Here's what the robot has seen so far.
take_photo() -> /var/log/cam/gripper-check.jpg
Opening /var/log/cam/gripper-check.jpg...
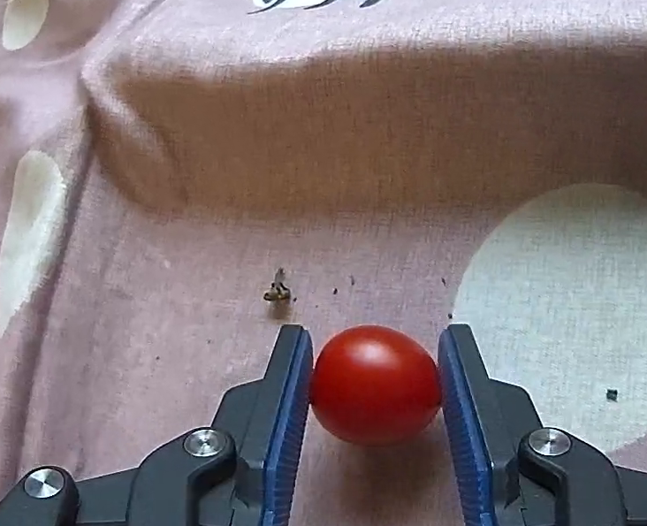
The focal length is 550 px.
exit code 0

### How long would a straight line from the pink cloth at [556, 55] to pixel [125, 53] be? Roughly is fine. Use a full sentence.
Going straight from the pink cloth at [556, 55] to pixel [125, 53] covers 14cm.

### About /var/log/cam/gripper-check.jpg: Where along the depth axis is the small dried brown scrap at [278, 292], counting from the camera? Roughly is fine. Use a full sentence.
Looking through the camera, the small dried brown scrap at [278, 292] is about 15cm away.

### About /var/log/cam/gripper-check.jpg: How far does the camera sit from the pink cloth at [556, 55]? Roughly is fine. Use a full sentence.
The distance between the lens and the pink cloth at [556, 55] is 12cm.

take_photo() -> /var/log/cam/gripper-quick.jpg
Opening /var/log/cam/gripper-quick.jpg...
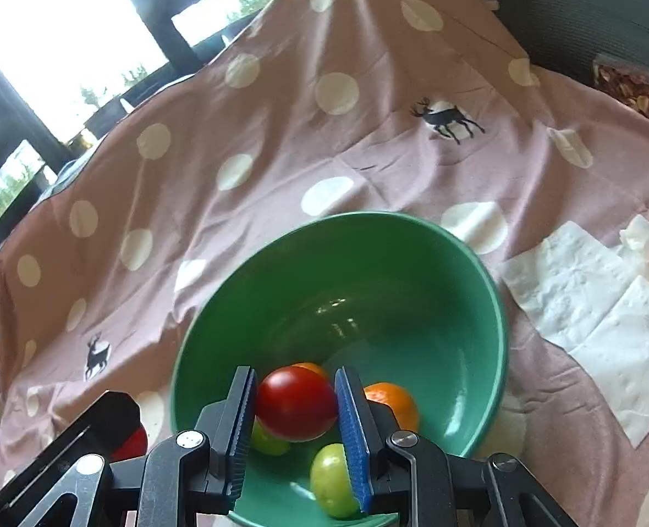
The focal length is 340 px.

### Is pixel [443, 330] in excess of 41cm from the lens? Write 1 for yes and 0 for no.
0

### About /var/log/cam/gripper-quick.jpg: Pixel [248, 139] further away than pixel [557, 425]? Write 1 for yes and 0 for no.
1

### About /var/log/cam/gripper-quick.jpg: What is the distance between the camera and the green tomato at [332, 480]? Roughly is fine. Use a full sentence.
The estimated depth of the green tomato at [332, 480] from the camera is 16cm.

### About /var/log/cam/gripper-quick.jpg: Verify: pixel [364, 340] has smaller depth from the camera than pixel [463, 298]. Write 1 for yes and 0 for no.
0

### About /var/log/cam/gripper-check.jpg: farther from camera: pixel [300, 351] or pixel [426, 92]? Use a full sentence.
Of pixel [300, 351] and pixel [426, 92], the more remote from the camera is pixel [426, 92].

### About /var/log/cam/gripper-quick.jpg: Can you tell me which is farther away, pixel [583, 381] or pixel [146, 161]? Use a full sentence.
Ranking pixel [583, 381] and pixel [146, 161] by depth, the farther comes out as pixel [146, 161].

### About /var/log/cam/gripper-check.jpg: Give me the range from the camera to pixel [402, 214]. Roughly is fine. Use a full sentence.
Looking through the camera, pixel [402, 214] is about 15cm away.

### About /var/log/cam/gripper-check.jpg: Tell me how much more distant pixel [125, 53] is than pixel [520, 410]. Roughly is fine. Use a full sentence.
The front-to-back separation from pixel [520, 410] back to pixel [125, 53] is 8cm.

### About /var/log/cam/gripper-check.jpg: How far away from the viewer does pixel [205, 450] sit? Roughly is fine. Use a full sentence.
Looking through the camera, pixel [205, 450] is about 8cm away.

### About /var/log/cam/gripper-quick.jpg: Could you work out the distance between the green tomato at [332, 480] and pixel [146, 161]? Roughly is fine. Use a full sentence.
The direct distance between the green tomato at [332, 480] and pixel [146, 161] works out to 55cm.

